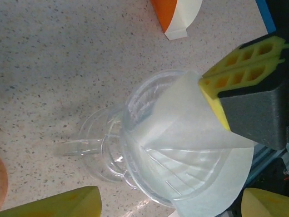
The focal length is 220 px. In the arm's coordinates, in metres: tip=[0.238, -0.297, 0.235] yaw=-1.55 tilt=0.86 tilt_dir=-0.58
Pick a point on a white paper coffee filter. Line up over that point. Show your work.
White paper coffee filter: at (184, 147)
Going straight down, the gripper lands at: (76, 175)
Offset right in the picture ≈ 0.052 m
Offset up in the picture ≈ 0.028 m
Picture right, in the arm's axes = (cos(yaw), sin(yaw)) = (cos(-1.55), sin(-1.55)) = (0.021, -1.000)
Picture up, in the arm's axes = (-sin(yaw), cos(yaw)) = (1.000, 0.021)
Move = offset right * picture right + offset up * picture up = 0.052 * (0.021, -1.000) + 0.028 * (1.000, 0.021) = (0.029, -0.051) m
New position = tip + move = (0.238, -0.297) + (0.029, -0.051) = (0.267, -0.348) m
Length of the move = sqrt(0.029^2 + (-0.051)^2) = 0.059 m
Lined up before the move (within 0.02 m)? 0.059 >= 0.02, so no
